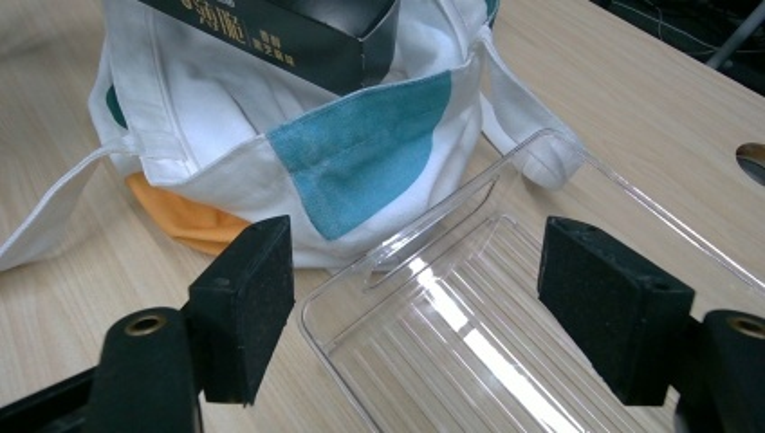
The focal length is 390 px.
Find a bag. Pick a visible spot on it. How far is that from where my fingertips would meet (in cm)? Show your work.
Where the fingertips would meet: pixel (412, 246), depth ≈ 11.2 cm
Bag: pixel (246, 175), depth ≈ 18.7 cm
Ahead = object depth - fingertip depth = 18.7 - 11.2 = 7.5 cm
Right of the fingertips ≈ -7.4 cm
Down from the fingertips ≈ -2.8 cm
Total distance = √(ahead² + right² + down²) = √(7.5² + (-7.4)² + (-2.8)²) = 10.9 cm
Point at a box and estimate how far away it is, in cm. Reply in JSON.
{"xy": [327, 38], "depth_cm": 21.1}
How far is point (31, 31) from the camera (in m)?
0.328
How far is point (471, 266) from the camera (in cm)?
24.0
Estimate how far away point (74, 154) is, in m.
0.266
